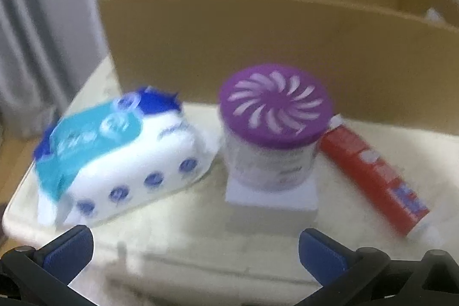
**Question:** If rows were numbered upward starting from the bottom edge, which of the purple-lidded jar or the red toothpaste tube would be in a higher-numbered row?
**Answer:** the purple-lidded jar

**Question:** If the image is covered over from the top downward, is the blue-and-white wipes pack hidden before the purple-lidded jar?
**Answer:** no

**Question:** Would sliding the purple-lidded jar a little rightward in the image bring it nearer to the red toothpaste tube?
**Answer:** yes

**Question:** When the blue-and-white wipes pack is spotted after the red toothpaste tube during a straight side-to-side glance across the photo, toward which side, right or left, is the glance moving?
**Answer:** left

